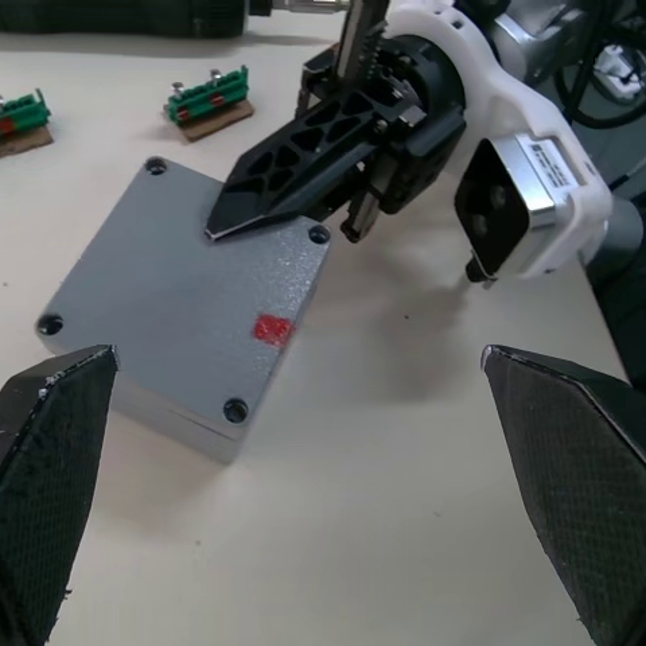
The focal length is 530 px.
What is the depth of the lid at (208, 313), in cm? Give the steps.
Actual size ≈ 7.3 cm
Endpoints: (83, 254), (285, 350)
Size in pixels = √((285 - 83)² + (350 - 254)²) = 224 px
Distance from the camera = focal length × actual size / size in pixels = 530 × 7.3 / 224 = 17.3 cm
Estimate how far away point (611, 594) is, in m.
0.064
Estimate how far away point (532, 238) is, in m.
0.185
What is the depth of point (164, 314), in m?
0.167
